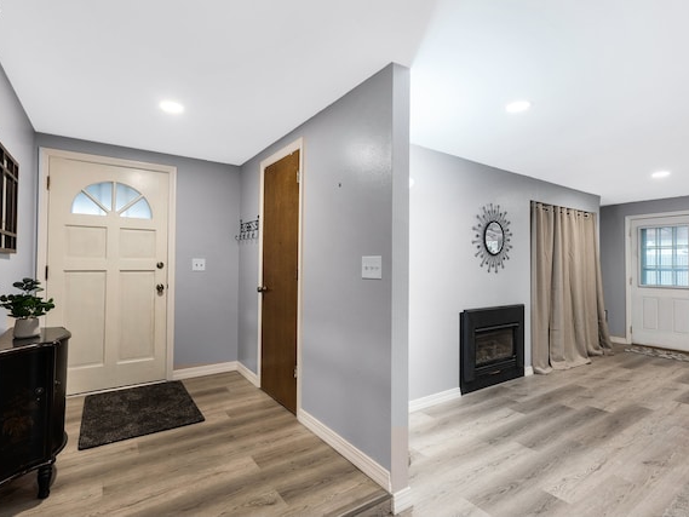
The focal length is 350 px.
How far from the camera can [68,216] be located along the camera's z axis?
9.79 ft

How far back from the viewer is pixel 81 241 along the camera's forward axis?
304cm

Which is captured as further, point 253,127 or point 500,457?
point 253,127

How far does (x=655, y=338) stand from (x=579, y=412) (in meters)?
3.78

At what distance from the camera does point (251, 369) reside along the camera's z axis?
3.50m

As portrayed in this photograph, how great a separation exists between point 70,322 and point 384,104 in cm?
315

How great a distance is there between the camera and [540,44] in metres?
1.75

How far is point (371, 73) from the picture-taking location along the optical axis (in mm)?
1996

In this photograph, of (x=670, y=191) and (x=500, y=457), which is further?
(x=670, y=191)

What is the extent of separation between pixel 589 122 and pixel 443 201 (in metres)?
1.21

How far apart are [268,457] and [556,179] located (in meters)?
4.35

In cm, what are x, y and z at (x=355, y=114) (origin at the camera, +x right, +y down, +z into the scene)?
(6, -89, 217)

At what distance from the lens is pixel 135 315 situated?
3.27 metres

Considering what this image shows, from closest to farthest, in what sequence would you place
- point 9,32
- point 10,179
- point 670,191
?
point 9,32, point 10,179, point 670,191

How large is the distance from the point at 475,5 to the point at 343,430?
2.32m

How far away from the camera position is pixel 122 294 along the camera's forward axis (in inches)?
127

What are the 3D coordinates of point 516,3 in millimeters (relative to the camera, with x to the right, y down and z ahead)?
(708, -1056, 1474)

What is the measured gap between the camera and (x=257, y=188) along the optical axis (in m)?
3.43

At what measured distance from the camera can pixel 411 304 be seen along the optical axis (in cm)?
309

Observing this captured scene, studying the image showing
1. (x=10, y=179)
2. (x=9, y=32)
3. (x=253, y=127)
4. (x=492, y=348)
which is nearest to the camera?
(x=9, y=32)

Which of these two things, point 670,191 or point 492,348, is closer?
point 492,348

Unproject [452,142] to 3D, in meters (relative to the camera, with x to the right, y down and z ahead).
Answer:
(0.94, -1.02, 3.11)

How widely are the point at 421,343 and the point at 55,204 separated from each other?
134 inches
